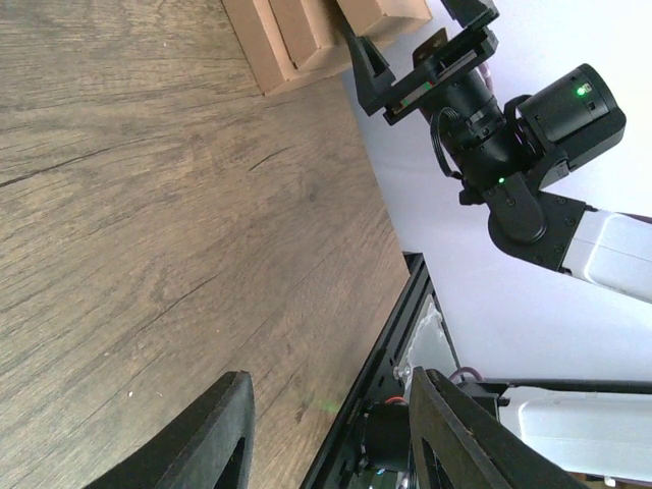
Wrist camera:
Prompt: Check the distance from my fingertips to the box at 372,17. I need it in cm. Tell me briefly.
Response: Around 34.0 cm, I'd say.

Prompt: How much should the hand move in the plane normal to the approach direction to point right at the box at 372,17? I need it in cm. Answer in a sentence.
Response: Move 3.5 cm right and 10.8 cm up.

